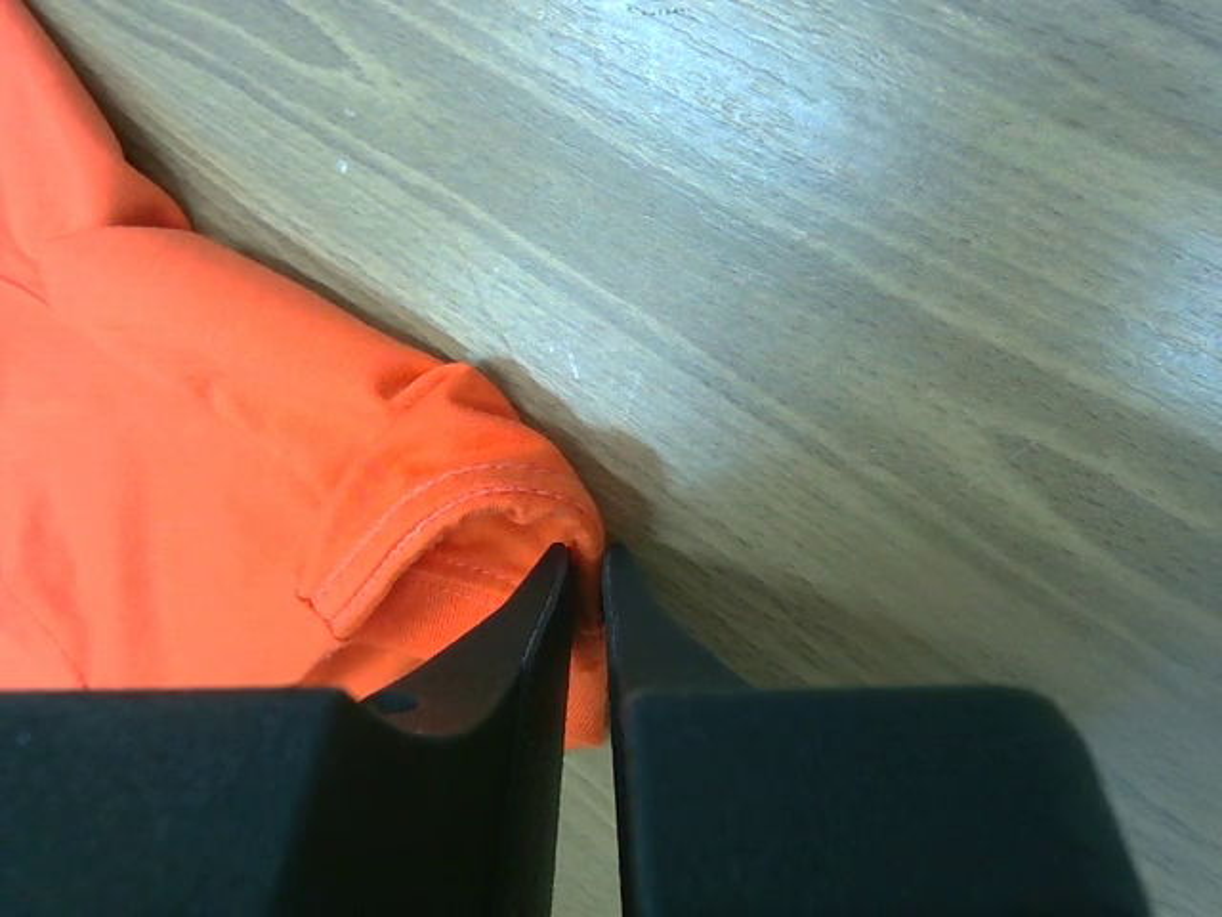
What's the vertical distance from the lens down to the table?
It's 12.5cm up.
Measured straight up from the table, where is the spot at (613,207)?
Its height is 0.0cm.
